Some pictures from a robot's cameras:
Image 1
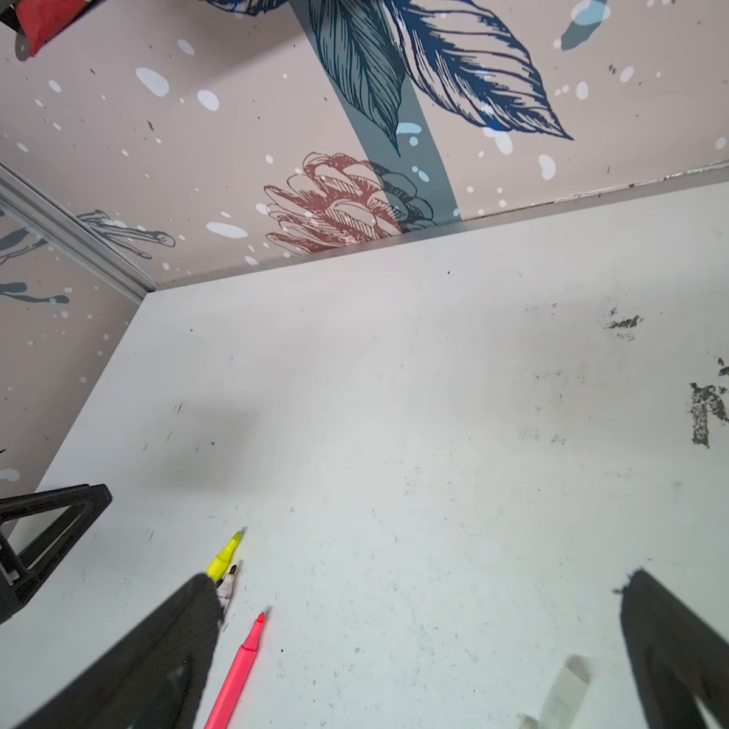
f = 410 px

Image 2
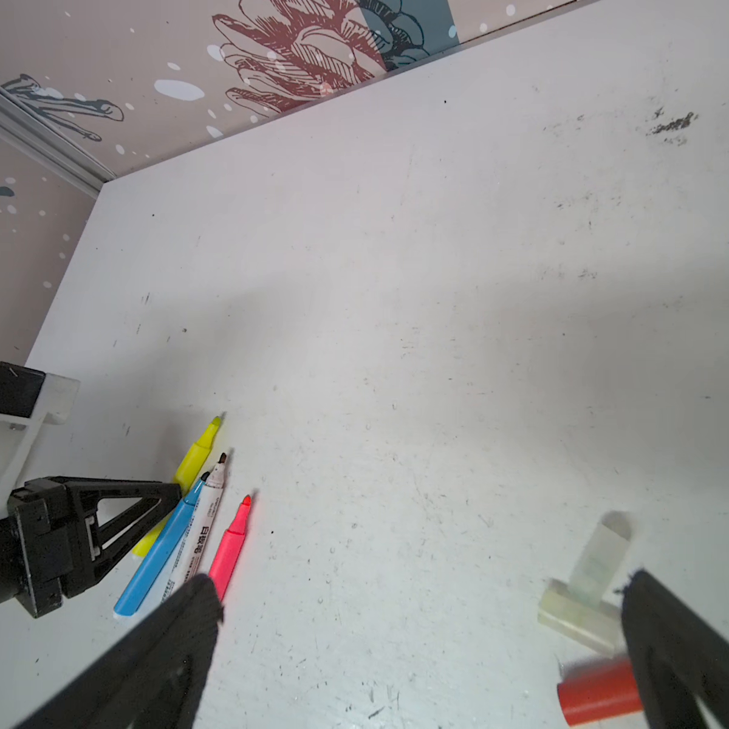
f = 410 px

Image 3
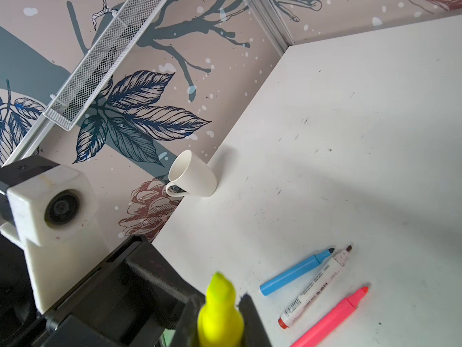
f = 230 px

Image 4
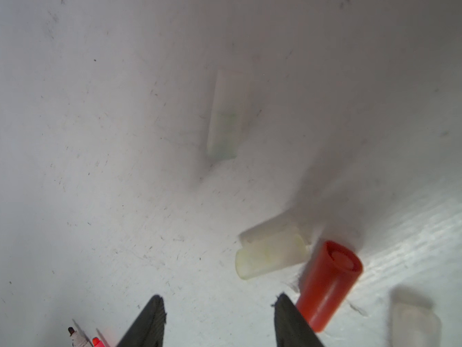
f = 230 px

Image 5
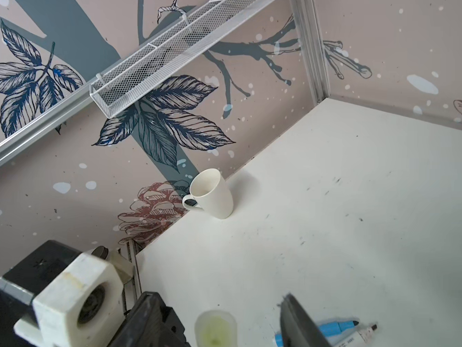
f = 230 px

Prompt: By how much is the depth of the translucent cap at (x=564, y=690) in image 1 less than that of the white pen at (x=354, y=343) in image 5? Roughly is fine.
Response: 5cm

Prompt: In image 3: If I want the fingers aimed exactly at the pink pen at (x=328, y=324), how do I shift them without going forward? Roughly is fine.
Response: 12cm right, 17cm down

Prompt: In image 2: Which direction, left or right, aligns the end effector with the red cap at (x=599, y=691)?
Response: Right

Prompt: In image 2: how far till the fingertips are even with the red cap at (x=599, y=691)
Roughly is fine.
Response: 4cm

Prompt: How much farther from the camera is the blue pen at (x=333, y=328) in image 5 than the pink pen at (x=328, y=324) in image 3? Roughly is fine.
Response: 6cm

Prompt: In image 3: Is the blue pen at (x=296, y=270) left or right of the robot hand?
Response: Right

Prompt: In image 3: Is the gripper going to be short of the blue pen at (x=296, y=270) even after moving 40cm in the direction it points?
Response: Nope

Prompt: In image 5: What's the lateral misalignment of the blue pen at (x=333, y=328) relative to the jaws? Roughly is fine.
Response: 16cm right

